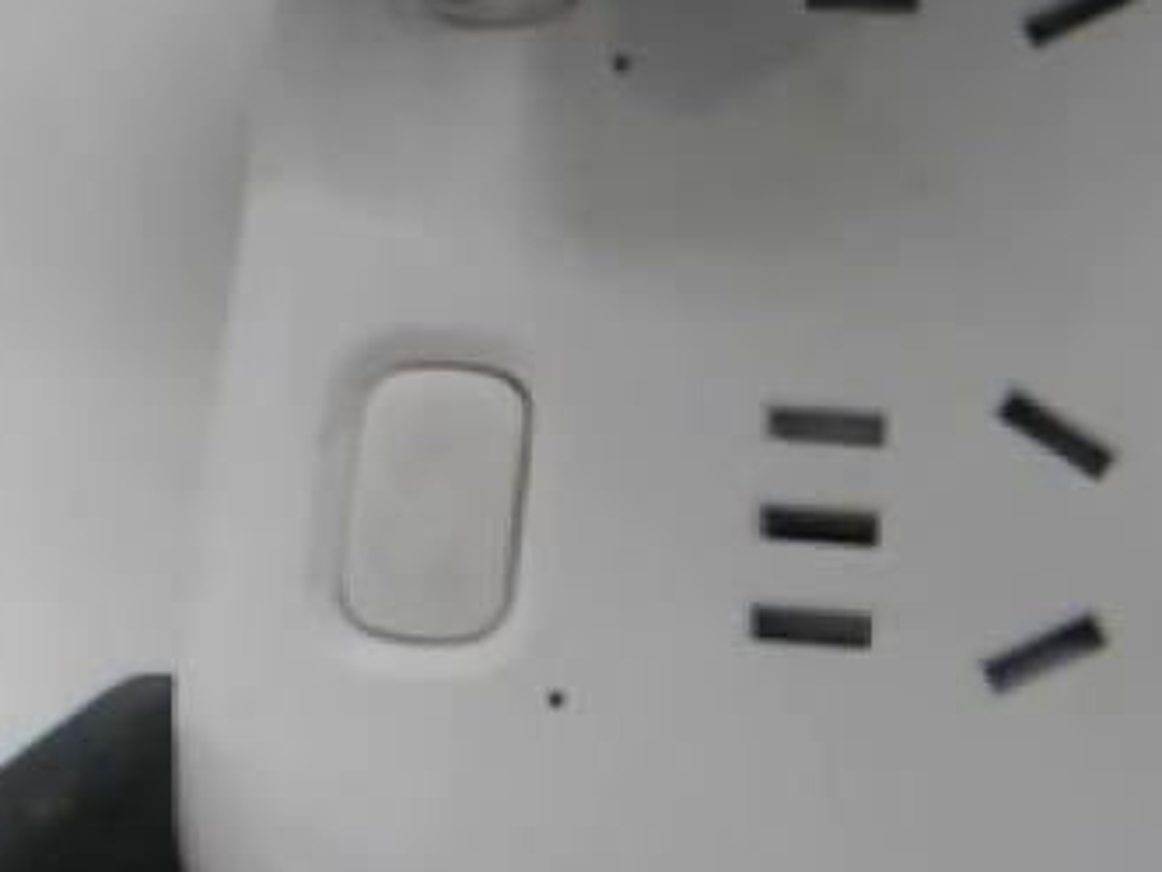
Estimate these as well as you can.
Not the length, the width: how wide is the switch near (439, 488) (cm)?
approx. 1.1 centimetres
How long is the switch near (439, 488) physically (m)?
approx. 0.018 metres
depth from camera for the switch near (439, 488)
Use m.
approx. 0.109 metres
